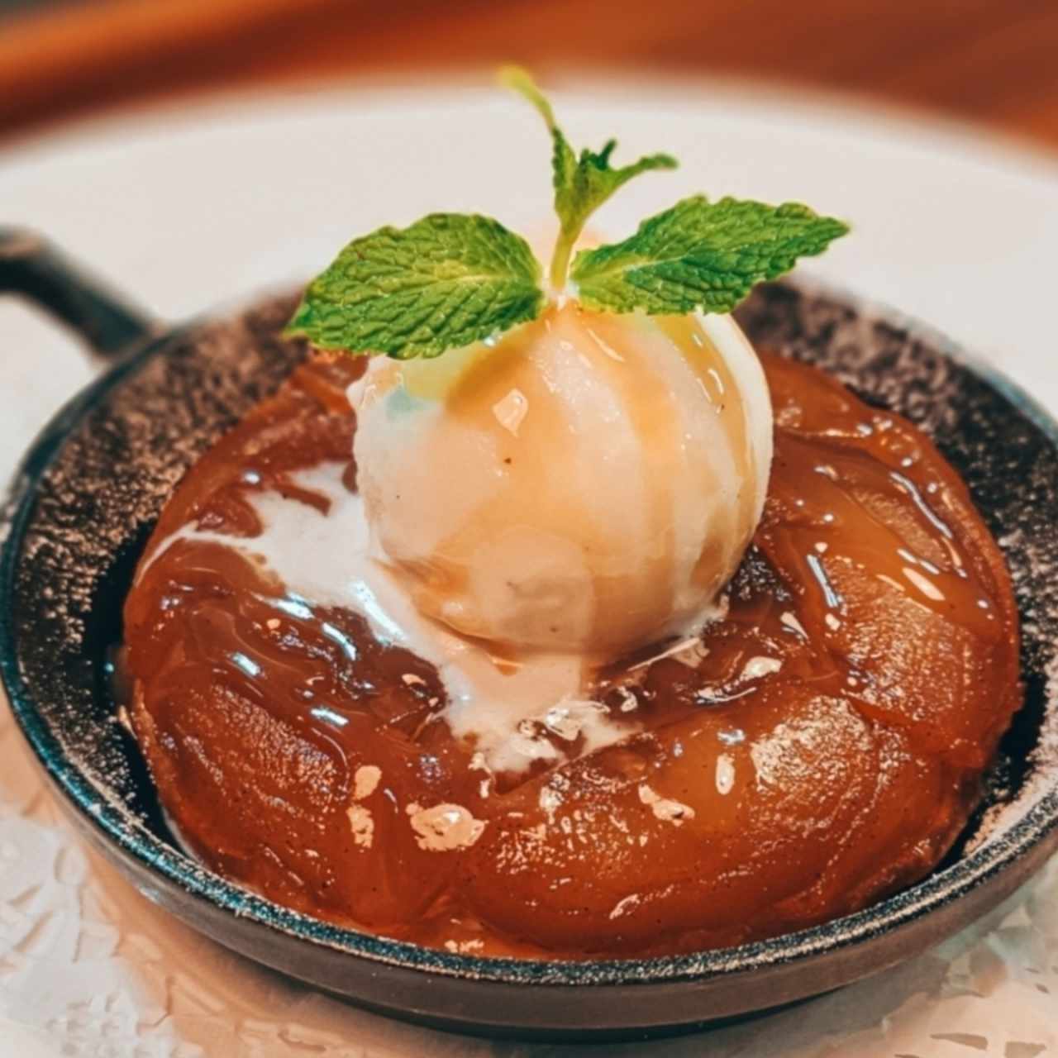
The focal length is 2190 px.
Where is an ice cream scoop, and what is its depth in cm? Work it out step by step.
Pixel: (569, 477)
Edges: (366, 512), (769, 442)
Apparent span = sqrt((769 - 366)^2 + (512 - 442)^2) = 409 px
Real span ≈ 5.2 cm
Distance = focal length * real span / apparent span = 2190 * 5.2 / 409 = 27.8 cm
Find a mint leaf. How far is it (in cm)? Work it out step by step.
Pixel: (702, 255)
Edges: (579, 287), (843, 223)
Apparent span = sqrt((843 - 579)^2 + (287 - 223)^2) = 272 px
Real span ≈ 3.5 cm
Distance = focal length * real span / apparent span = 2190 * 3.5 / 272 = 28.2 cm
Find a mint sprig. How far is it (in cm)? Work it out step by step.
Pixel: (506, 274)
Edges: (302, 299), (840, 223)
Apparent span = sqrt((840 - 302)^2 + (299 - 223)^2) = 543 px
Real span ≈ 7.0 cm
Distance = focal length * real span / apparent span = 2190 * 7.0 / 543 = 28.2 cm
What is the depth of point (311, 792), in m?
0.28
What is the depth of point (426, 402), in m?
0.28
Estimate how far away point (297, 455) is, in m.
0.32
